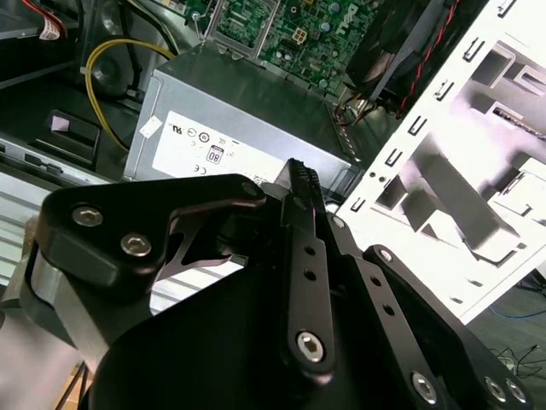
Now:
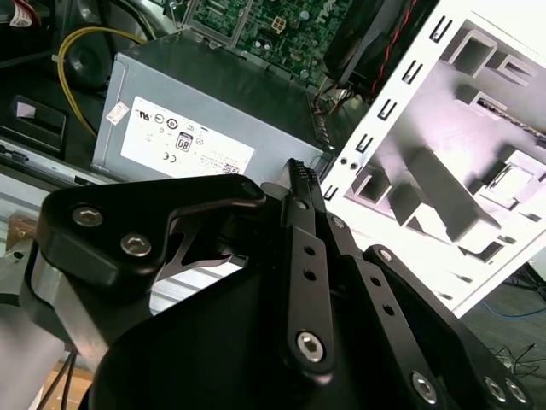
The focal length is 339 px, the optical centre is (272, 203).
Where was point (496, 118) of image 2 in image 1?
[511, 127]
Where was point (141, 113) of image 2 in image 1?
[174, 127]
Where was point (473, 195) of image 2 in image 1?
[486, 201]
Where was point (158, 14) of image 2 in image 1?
[179, 25]
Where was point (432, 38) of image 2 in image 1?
[465, 57]
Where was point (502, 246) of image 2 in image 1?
[514, 252]
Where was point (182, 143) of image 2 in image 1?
[212, 156]
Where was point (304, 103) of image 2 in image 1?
[324, 113]
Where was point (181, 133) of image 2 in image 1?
[212, 146]
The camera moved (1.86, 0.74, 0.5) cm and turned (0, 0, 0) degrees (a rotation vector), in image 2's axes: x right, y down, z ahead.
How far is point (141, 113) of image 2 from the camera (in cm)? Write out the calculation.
In image 1: (174, 127)
Lens distortion: small
Without the rotation = (174, 127) rotated by (0, 0, 0) degrees = (174, 127)
Disparity in x = 174 - 141 = 33 px
Pixels from centre = 174 - 272 = -98 px
Depth = (focal length · move right - pixels from centre · move ahead) / disparity = (339 · 1.86 - (-98) · 0.5) / 33 = (630.54 - (-49)) / 33 = 679.54 / 33 = 20.6 cm
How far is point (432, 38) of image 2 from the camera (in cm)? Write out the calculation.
In image 1: (465, 57)
Lens distortion: small
Without the rotation = (465, 57) rotated by (0, 0, 0) degrees = (465, 57)
Disparity in x = 465 - 432 = 33 px
Pixels from centre = 465 - 272 = 193 px
Depth = (focal length · move right - pixels from centre · move ahead) / disparity = (339 · 1.86 - 193 · 0.5) / 33 = (630.54 - 96.5) / 33 = 534.04 / 33 = 16.2 cm
